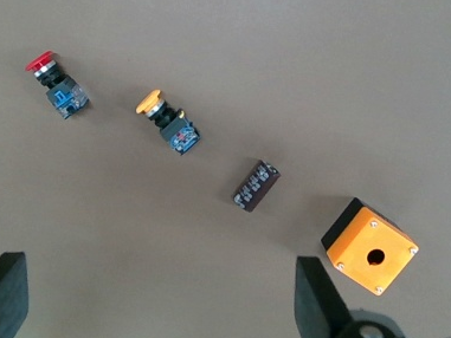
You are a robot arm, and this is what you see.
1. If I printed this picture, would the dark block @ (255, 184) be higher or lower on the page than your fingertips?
higher
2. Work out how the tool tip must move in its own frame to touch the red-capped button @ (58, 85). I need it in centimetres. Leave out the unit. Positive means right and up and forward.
-14.7, +3.4, +38.2
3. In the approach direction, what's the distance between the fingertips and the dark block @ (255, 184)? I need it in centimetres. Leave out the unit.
39.5
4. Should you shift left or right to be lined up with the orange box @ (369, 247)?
right
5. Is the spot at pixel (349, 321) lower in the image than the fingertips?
yes
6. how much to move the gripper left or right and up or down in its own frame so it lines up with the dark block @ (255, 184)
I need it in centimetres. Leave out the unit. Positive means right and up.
+8.8, -9.0
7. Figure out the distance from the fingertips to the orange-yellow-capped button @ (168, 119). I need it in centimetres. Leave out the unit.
39.1
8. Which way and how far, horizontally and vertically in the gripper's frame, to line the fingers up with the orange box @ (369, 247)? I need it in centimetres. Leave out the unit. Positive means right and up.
+22.0, -15.6
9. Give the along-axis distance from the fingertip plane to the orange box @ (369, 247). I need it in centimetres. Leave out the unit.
35.7
